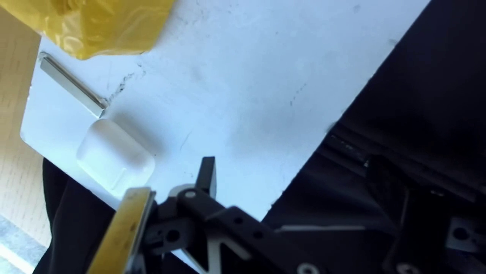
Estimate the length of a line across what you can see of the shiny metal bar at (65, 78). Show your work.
Physical size ≈ 6.2 cm
Edge pixels: (39, 55), (103, 111)
Apparent size = √((103 − 39)² + (111 − 55)²) = 85 px
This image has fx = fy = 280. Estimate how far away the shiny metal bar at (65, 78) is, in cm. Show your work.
Depth = focal length × physical size ÷ apparent size = 280 × 6.2 ÷ 85 = 20.4 cm
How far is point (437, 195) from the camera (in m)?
0.12
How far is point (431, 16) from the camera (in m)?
0.14
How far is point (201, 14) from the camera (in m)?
0.16
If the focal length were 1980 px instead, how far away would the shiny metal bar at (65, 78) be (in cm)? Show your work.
Depth = focal length × physical size ÷ apparent size = 1980 × 6.2 ÷ 85 = 144.4 cm
